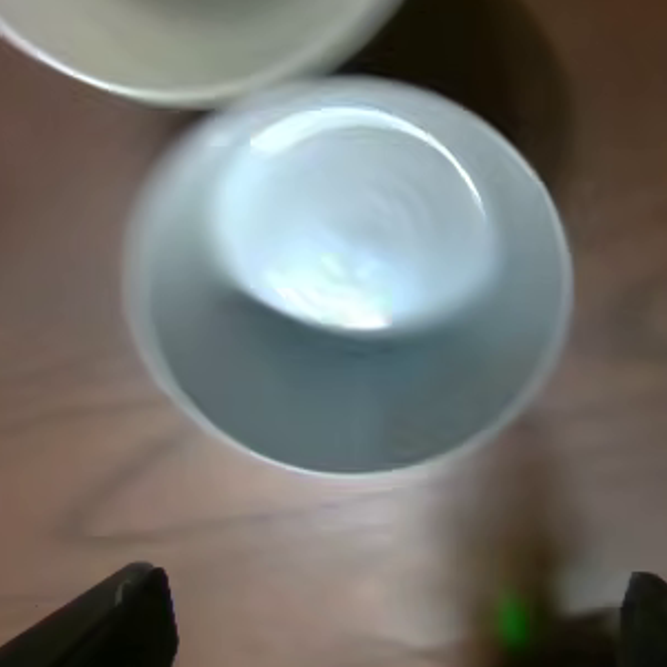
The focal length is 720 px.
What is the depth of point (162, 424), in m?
0.272
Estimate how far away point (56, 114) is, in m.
0.214
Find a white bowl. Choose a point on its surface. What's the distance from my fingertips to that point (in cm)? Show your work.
Where the fingertips would meet: at (384, 629), depth: about 9.5 cm
White bowl: at (344, 178), depth: about 22.2 cm
Ahead = object depth - fingertip depth = 22.2 - 9.5 = 12.7 cm
Right of the fingertips: about -1.3 cm
Down from the fingertips: about -9.3 cm
Total distance = sqrt(ahead^2 + right^2 + down^2) = sqrt(12.7^2 + (-1.3)^2 + (-9.3)^2) = 15.8 cm
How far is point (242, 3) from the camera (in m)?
0.195
